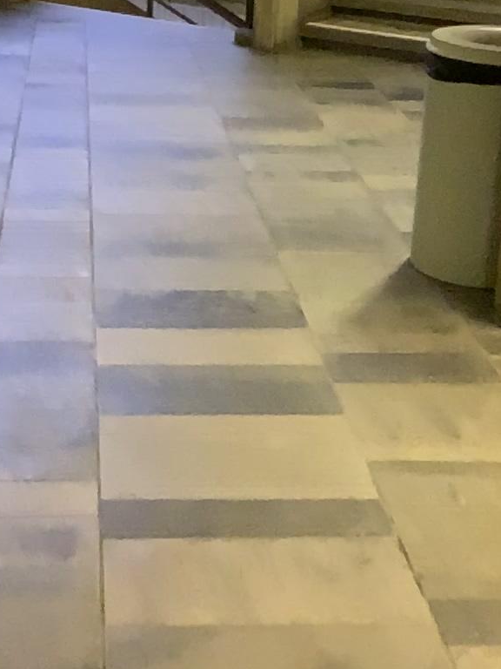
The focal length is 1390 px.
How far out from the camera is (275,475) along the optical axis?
121 inches

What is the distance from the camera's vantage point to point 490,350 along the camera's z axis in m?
3.81

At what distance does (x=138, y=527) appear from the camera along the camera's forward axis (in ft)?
9.28

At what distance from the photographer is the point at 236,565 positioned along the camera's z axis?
2716 millimetres

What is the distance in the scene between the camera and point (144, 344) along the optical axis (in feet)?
12.1
